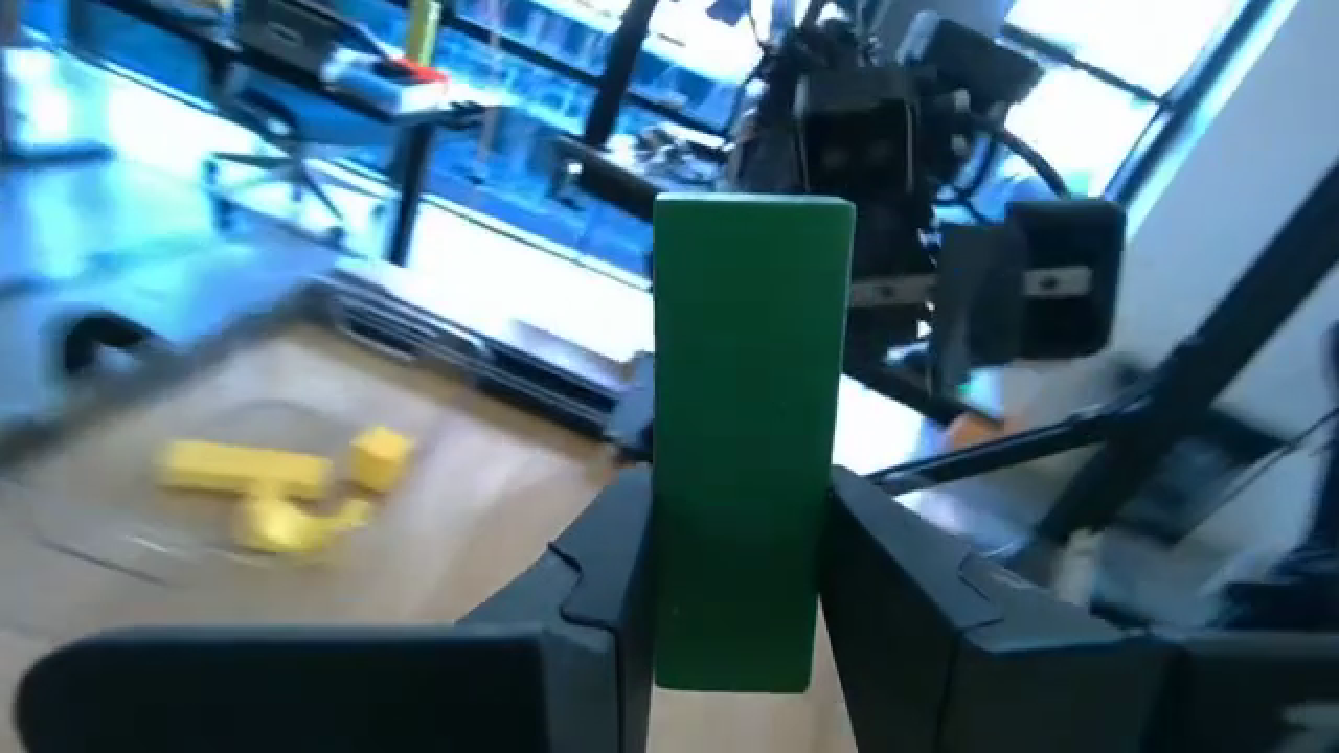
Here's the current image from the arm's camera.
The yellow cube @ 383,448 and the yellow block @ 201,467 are 11 cm apart.
